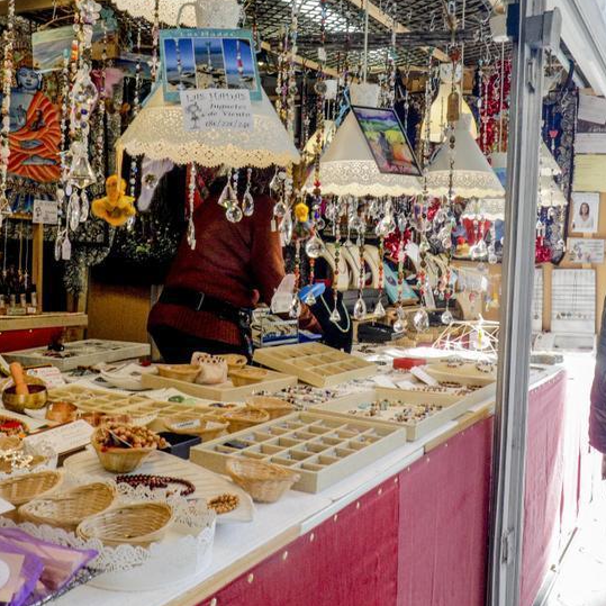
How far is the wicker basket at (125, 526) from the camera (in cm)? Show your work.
Edge pixels: (80, 524), (172, 522)
Physical span ≈ 14.5 cm
Span in the image = √((172 - 80)² + (524 - 522)²) = 92 px
Focal length ≈ 790 px
Distance = focal length × physical span / span in the image = 790 × 14.5 / 92 = 124.5 cm
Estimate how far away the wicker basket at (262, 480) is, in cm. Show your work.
Edge pixels: (225, 465), (296, 483)
Physical span ≈ 14.1 cm
Span in the image = √((296 - 225)² + (483 - 465)²) = 73 px
Distance = focal length × physical span / span in the image = 790 × 14.1 / 73 = 152.6 cm
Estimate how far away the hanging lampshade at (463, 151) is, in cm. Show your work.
Edge pixels: (467, 110), (466, 198)
Physical span ≈ 34.3 cm
Span in the image = √((467 - 466)² + (198 - 110)²) = 88 px
Distance = focal length × physical span / span in the image = 790 × 34.3 / 88 = 307.9 cm
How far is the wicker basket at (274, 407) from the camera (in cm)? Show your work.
Edge pixels: (247, 399), (290, 412)
Physical span ≈ 13.6 cm
Span in the image = √((290 - 247)² + (412 - 399)²) = 45 px
Distance = focal length × physical span / span in the image = 790 × 13.6 / 45 = 238.8 cm
